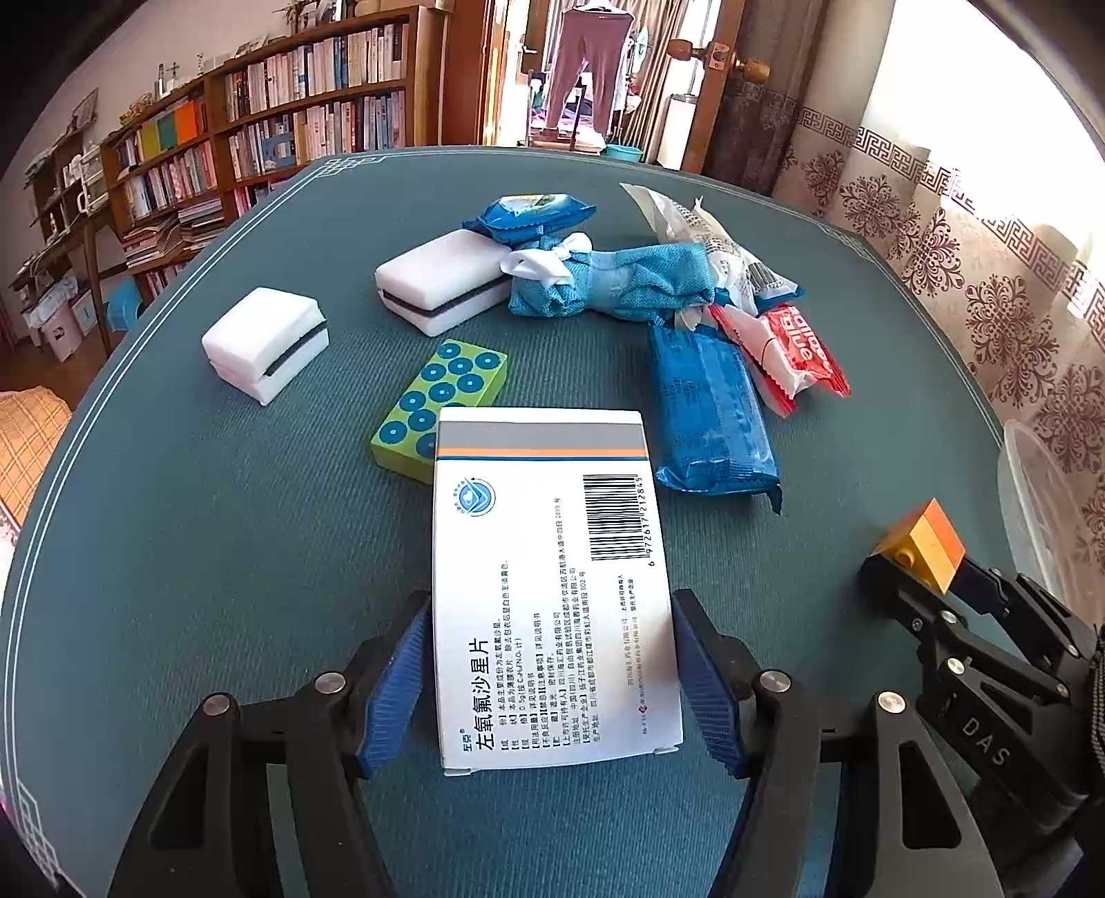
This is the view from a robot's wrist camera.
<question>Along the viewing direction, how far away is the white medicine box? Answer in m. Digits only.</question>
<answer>0.107</answer>
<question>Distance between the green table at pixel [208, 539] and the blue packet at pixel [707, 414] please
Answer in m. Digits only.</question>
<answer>0.199</answer>
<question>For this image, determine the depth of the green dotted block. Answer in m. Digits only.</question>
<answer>0.146</answer>
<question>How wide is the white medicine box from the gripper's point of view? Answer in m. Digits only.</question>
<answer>0.062</answer>
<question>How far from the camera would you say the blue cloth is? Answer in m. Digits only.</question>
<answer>0.187</answer>
